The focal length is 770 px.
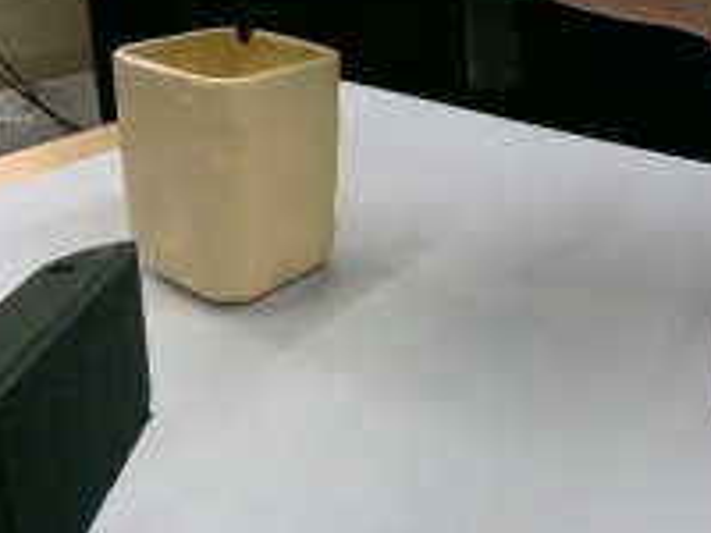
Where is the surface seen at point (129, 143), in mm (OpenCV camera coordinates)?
(-102, -56, 351)

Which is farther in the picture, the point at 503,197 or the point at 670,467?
the point at 503,197

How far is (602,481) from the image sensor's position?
0.906ft

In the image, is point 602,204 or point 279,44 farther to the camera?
point 602,204

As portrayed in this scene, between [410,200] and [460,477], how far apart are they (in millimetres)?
239

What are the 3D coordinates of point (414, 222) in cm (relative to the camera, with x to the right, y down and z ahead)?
(3.5, -2.7, 45.7)

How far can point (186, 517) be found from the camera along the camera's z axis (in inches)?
10.09

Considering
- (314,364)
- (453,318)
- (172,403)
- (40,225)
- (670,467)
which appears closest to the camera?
(670,467)

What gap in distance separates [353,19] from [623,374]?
38.07 inches

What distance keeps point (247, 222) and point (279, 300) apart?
50mm

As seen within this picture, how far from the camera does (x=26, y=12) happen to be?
166.0 cm

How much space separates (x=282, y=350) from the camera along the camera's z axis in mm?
340

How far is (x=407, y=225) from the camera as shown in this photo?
1.487 ft

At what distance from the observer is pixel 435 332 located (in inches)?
13.96

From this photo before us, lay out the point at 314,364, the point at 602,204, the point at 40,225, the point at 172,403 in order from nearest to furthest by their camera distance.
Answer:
the point at 172,403
the point at 314,364
the point at 40,225
the point at 602,204

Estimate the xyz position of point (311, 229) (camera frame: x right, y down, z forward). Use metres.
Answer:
(-0.021, -0.018, 0.373)

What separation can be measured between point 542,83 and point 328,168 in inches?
28.63

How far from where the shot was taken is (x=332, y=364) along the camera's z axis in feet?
1.09

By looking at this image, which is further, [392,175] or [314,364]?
[392,175]

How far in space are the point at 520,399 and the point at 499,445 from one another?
30 millimetres

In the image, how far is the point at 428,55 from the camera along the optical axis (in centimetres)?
111.8

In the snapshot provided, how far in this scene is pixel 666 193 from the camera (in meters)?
0.51

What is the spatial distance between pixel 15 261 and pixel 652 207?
1.237ft
